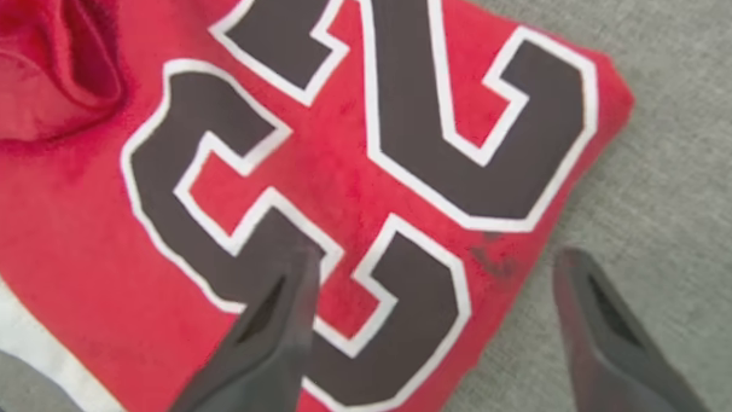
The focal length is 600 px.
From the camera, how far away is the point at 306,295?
10.0 centimetres

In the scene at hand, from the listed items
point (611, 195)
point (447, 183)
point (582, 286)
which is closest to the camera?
point (582, 286)

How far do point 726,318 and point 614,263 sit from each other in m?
0.03

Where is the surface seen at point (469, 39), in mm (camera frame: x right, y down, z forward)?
(21, -35, 122)

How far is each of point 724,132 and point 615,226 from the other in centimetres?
3.4

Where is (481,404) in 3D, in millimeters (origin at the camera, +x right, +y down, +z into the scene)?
(30, 52, 151)

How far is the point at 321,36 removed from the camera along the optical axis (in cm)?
13.4

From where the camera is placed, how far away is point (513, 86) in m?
0.12

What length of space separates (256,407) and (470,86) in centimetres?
7.5

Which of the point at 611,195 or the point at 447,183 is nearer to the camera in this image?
the point at 447,183

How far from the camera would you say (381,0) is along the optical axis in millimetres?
130

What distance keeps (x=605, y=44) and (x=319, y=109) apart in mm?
73

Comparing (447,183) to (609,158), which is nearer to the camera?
(447,183)

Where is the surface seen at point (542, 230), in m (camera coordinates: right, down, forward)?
(0.037, 0.005, 0.120)

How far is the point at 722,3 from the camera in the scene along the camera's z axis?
0.14 metres

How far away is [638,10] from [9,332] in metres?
0.20

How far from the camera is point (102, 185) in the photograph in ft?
0.49

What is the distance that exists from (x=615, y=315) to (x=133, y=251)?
4.42 inches

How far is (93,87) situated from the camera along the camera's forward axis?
14.6 cm

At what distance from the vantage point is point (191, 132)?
133 mm

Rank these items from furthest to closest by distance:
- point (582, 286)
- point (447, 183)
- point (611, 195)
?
point (611, 195)
point (447, 183)
point (582, 286)

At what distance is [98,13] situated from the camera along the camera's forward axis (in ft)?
0.48

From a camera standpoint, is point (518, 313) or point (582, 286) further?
point (518, 313)
